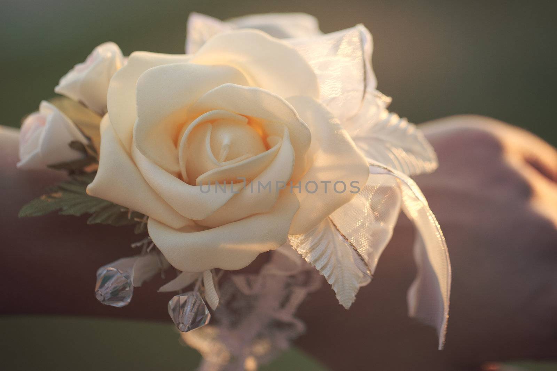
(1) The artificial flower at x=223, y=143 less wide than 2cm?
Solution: no
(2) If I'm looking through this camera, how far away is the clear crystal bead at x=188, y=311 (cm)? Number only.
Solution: 16.0
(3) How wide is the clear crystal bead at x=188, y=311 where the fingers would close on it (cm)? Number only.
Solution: 1.0
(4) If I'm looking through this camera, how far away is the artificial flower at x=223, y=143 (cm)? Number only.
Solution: 14.6
